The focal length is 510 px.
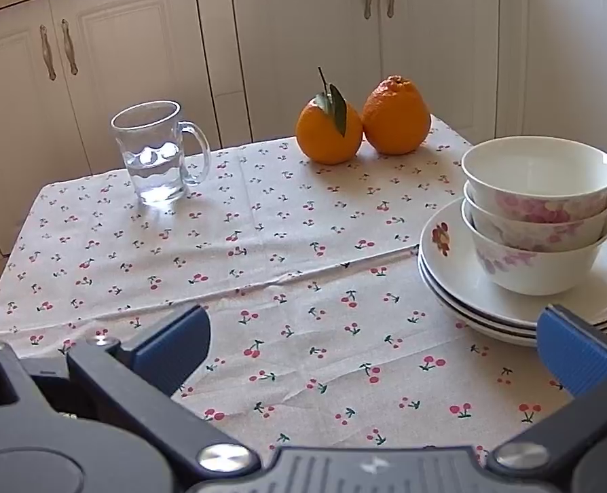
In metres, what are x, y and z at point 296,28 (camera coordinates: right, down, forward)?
(-0.028, -0.544, 1.190)

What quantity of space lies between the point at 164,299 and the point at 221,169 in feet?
0.761

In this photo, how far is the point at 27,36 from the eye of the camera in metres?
1.038

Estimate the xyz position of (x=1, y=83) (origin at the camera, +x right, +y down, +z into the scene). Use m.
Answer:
(-0.791, -0.384, 1.081)

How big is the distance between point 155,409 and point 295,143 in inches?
23.12

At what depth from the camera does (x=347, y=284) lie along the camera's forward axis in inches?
16.03

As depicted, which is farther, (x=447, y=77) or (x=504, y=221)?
(x=447, y=77)

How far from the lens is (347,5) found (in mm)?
1182

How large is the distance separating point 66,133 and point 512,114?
4.126ft

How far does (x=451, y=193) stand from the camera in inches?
19.90

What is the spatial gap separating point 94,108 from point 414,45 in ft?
2.858

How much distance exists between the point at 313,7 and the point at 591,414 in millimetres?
1266

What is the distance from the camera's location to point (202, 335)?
139 millimetres

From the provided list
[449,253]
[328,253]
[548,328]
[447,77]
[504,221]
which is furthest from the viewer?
[447,77]

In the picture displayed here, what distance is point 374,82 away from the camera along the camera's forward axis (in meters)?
1.317

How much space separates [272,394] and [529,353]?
175 millimetres

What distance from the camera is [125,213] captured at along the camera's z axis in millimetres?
545

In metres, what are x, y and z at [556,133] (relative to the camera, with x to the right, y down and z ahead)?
(0.661, -0.290, 1.186)

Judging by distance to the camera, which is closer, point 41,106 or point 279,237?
point 279,237

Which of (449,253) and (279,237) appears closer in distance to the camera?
(449,253)

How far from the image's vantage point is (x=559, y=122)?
1156 mm

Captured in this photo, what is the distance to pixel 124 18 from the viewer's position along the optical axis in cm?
108.1

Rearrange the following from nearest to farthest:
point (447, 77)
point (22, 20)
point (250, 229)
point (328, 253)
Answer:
point (328, 253) → point (250, 229) → point (22, 20) → point (447, 77)
